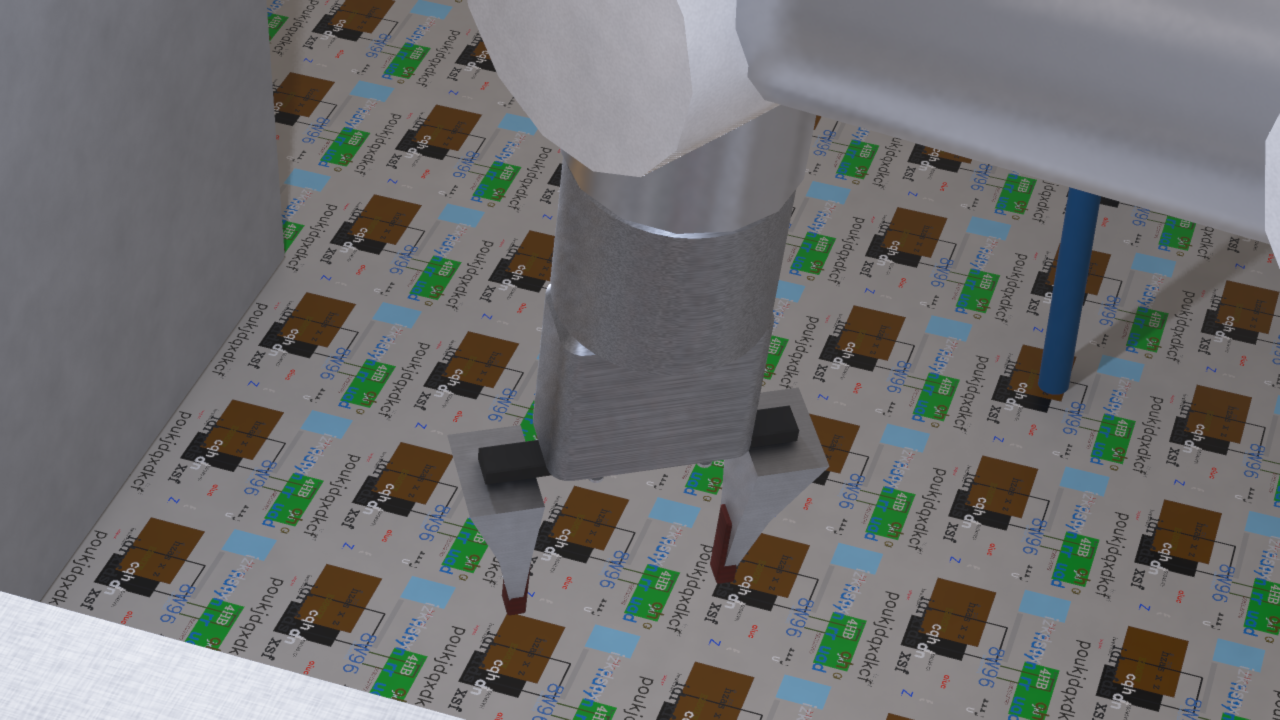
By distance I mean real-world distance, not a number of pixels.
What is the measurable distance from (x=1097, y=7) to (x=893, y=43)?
56 mm

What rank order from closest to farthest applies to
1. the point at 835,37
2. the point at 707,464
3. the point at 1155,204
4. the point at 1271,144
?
the point at 1271,144
the point at 1155,204
the point at 835,37
the point at 707,464

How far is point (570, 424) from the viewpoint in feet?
2.647

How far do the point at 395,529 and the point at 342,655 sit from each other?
0.151 metres

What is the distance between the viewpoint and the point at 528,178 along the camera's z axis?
273.8cm

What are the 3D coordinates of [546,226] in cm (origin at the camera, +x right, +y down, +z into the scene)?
(-9.0, -12.9, 268.0)

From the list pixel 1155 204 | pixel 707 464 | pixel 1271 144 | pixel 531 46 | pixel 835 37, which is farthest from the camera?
pixel 707 464

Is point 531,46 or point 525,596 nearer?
point 531,46

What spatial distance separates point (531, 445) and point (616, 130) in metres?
0.177

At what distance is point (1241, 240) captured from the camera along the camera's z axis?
2693 millimetres

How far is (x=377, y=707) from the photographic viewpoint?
4.383 feet

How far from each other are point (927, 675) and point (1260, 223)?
1704 mm

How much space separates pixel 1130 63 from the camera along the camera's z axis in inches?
22.45

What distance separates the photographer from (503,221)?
2684mm

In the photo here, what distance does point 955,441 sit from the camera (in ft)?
8.071

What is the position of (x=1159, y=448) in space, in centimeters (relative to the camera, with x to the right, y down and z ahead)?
(46.1, 7.8, 246.0)

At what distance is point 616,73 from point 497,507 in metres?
0.196

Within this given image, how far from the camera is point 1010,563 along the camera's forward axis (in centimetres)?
234.4

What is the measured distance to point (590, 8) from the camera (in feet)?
2.198

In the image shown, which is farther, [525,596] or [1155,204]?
[525,596]

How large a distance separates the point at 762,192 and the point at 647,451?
0.123 m

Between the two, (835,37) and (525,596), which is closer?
(835,37)

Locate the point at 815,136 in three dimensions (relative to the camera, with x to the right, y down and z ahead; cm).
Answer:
(17.7, -22.6, 280.5)
